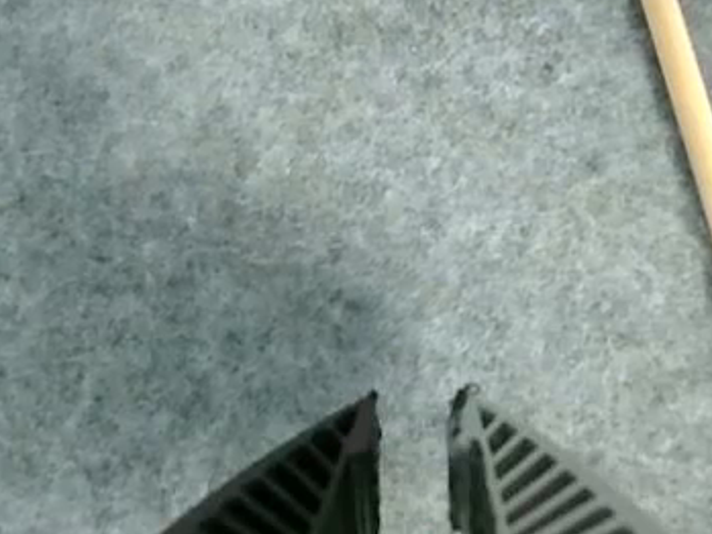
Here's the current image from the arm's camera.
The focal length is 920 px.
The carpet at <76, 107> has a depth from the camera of 0.17 meters.
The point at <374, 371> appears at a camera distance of 0.15 meters.
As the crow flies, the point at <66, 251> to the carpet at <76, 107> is 0.03 meters.
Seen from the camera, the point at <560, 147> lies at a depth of 0.15 meters.
